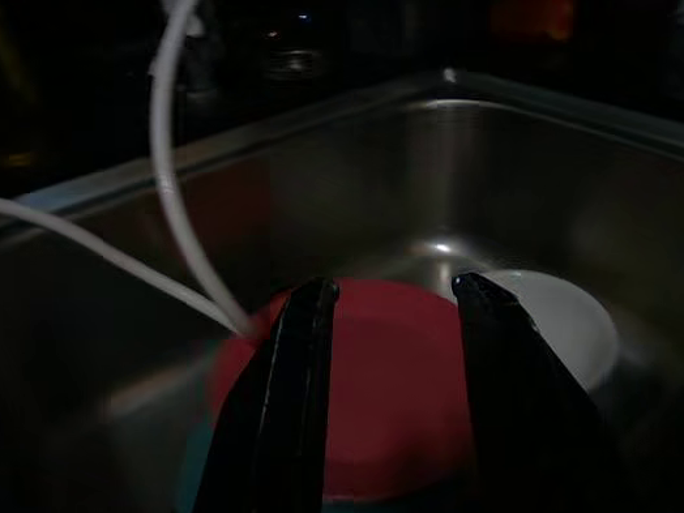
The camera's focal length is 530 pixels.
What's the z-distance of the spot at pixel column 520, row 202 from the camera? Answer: The spot at pixel column 520, row 202 sits about 49.6 cm away.
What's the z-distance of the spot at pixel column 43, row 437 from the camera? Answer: The spot at pixel column 43, row 437 sits about 38.9 cm away.
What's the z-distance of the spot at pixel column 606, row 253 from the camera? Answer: The spot at pixel column 606, row 253 sits about 44.3 cm away.
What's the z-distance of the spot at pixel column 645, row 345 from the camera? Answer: The spot at pixel column 645, row 345 sits about 42.6 cm away.
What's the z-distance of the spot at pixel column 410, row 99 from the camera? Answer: The spot at pixel column 410, row 99 sits about 50.6 cm away.
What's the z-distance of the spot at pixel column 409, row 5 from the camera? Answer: The spot at pixel column 409, row 5 sits about 50.1 cm away.
